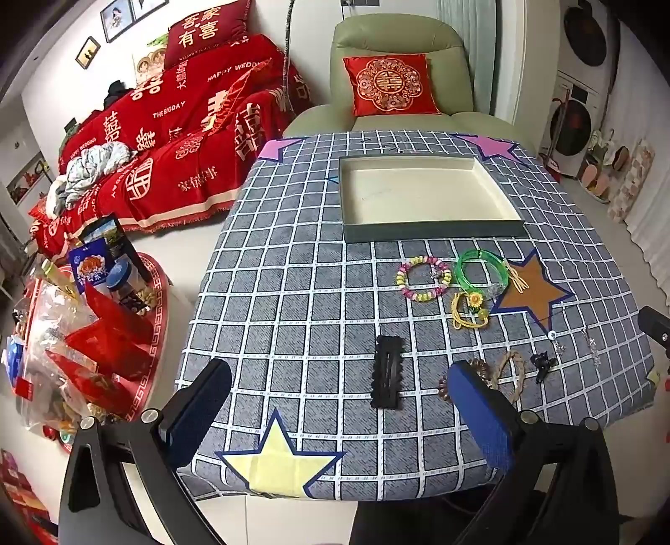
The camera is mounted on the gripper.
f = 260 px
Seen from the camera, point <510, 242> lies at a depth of 0.341 m.
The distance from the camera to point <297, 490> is 0.189 m.
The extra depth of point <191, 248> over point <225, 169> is 0.199 m.
